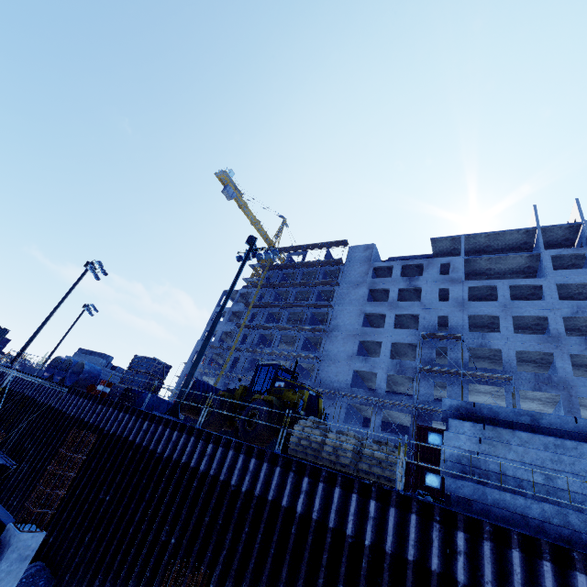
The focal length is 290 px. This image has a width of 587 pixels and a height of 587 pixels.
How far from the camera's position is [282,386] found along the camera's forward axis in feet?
48.1

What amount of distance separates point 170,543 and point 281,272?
44.1 meters

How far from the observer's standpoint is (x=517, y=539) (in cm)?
622

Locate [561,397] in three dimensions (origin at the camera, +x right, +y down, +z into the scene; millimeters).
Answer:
(23380, 9072, 25578)

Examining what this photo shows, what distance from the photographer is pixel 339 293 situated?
43406 mm

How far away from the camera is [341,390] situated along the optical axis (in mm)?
34750

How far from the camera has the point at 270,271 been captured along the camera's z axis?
176ft

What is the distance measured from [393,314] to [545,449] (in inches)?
1215

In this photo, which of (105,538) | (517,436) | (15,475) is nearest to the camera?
(517,436)

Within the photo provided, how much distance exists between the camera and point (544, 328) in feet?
106

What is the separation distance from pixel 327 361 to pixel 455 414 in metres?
29.0

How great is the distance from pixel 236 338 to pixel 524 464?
39.5m

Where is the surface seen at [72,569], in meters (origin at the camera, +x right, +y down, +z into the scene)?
(-7.83, 9.79, 10.42)

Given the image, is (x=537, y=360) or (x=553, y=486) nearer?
(x=553, y=486)

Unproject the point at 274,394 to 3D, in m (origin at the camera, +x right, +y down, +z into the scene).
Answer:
(-0.93, 5.02, 14.54)

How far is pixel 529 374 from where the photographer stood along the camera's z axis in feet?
90.3

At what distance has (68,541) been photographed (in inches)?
440

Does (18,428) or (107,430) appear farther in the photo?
(18,428)

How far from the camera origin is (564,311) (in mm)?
29234

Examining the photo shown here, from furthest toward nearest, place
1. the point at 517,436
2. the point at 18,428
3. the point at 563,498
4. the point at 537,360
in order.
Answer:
the point at 537,360 > the point at 18,428 > the point at 517,436 > the point at 563,498

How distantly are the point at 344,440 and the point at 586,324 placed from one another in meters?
34.4

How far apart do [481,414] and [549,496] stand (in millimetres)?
2299

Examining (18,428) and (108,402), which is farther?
(18,428)
